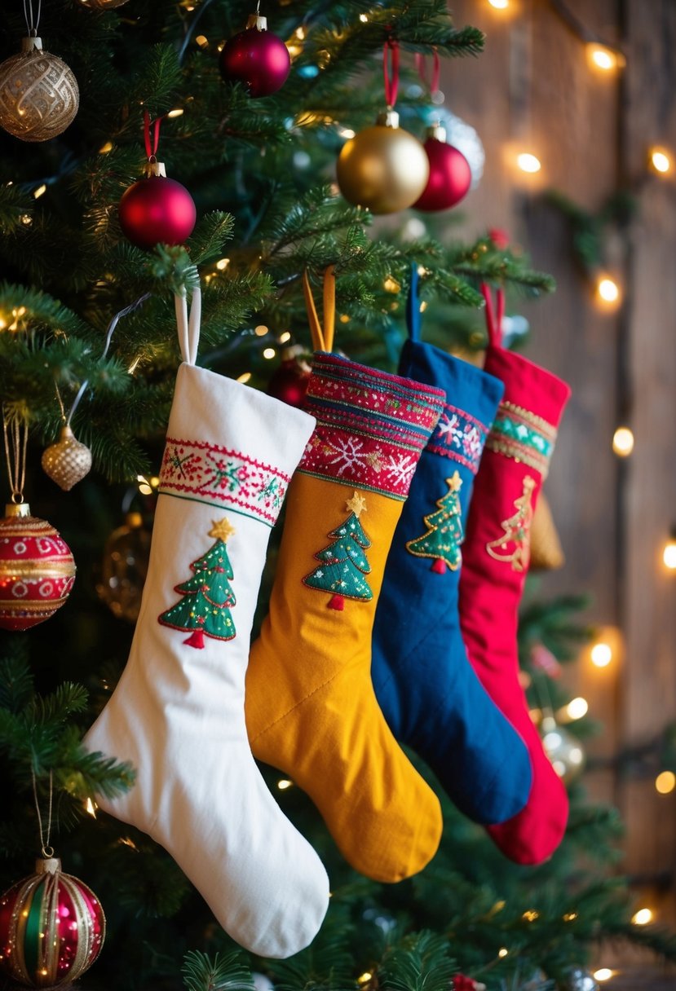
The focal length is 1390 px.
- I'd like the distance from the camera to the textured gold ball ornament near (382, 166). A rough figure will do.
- 116 cm.
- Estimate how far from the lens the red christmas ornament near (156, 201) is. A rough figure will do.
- The camera is 99 cm from the red christmas ornament near (156, 201).
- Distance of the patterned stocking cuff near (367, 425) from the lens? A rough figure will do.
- Around 110 cm.
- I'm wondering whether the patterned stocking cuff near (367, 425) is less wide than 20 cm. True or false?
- true
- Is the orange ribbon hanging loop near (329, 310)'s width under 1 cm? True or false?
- false
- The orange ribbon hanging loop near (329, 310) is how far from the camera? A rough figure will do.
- Around 110 cm.
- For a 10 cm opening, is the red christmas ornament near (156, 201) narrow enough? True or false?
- true
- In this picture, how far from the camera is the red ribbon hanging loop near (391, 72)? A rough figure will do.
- Looks like 126 cm.
